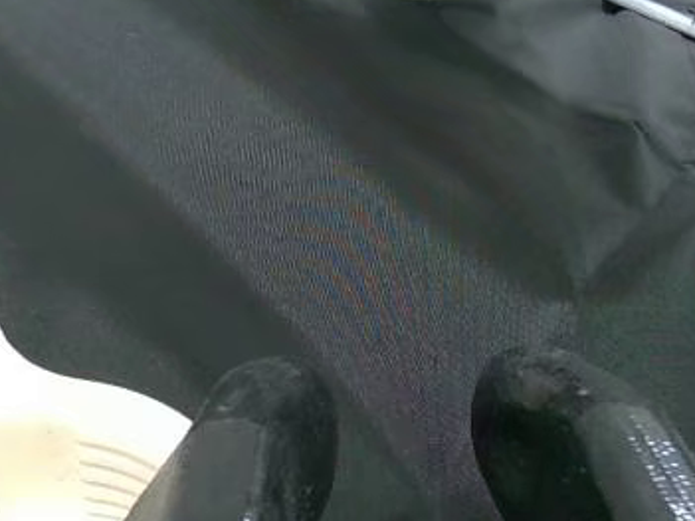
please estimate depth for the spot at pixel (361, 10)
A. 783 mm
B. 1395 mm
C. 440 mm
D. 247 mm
D
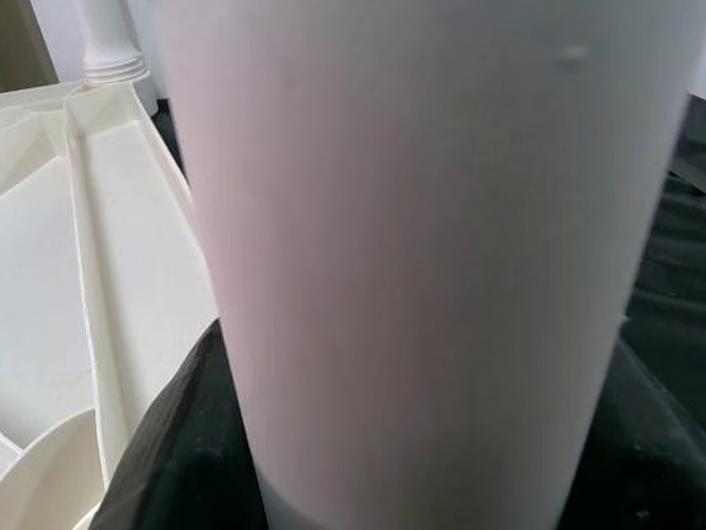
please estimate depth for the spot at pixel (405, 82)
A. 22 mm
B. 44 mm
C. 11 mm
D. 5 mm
B
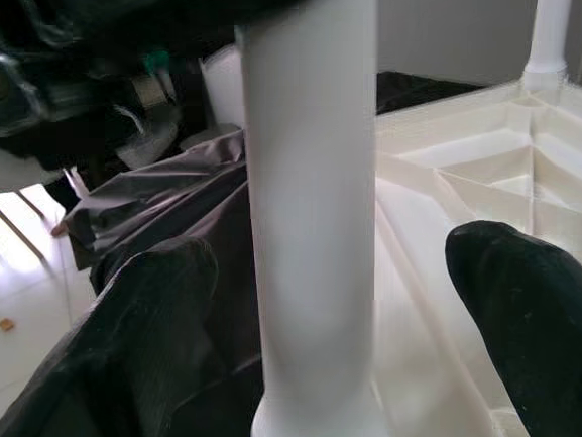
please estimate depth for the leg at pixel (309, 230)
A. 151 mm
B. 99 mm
B
